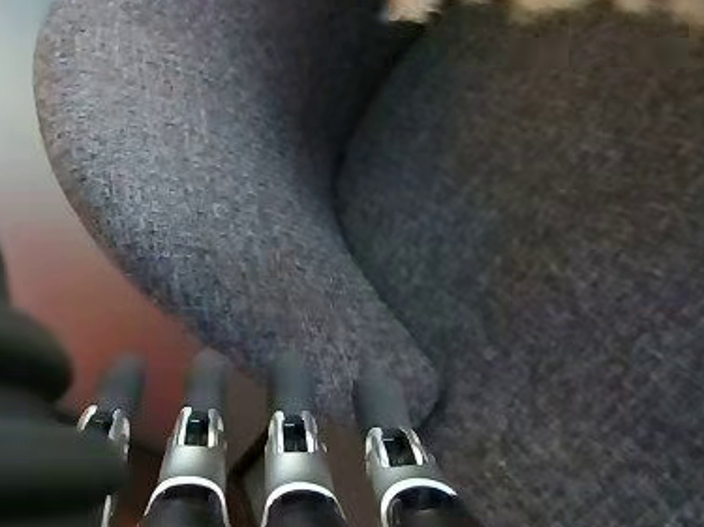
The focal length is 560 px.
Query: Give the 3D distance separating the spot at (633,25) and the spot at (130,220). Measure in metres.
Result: 0.367m
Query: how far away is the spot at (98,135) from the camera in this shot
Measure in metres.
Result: 0.393m
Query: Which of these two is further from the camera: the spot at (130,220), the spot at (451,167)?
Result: The spot at (451,167)
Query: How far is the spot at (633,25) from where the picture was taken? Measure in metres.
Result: 0.439m
